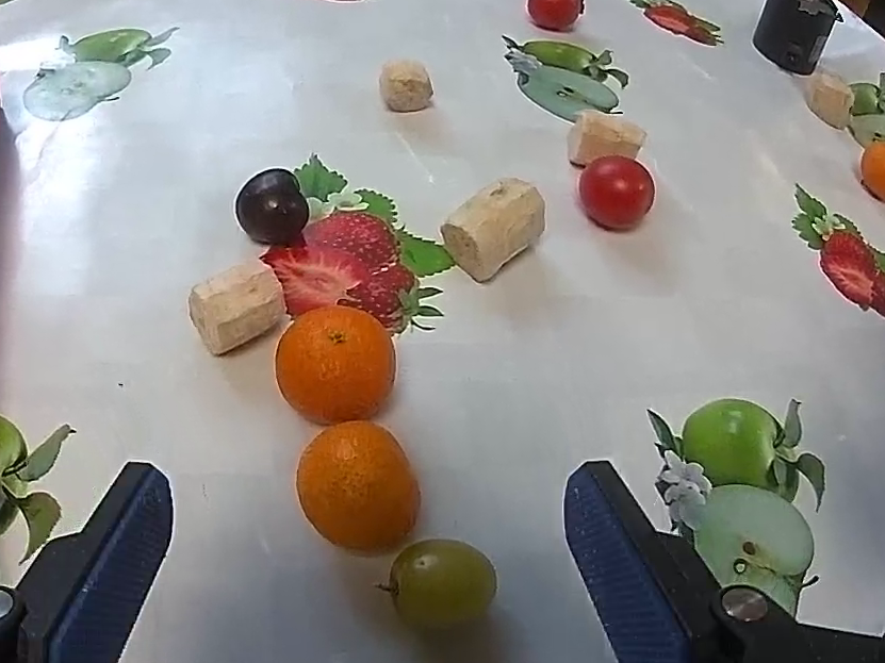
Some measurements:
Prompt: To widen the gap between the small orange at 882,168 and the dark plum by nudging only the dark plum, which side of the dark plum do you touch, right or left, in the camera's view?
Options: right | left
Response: right

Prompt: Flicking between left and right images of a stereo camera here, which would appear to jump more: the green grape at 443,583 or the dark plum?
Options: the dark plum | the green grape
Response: the green grape

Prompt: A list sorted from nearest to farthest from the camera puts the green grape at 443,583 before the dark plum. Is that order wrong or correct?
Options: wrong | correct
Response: correct

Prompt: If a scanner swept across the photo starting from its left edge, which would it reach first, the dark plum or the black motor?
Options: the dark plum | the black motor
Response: the dark plum

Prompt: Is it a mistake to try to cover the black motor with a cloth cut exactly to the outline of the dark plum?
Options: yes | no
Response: yes

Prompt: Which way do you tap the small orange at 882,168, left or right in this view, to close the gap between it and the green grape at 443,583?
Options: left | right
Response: left

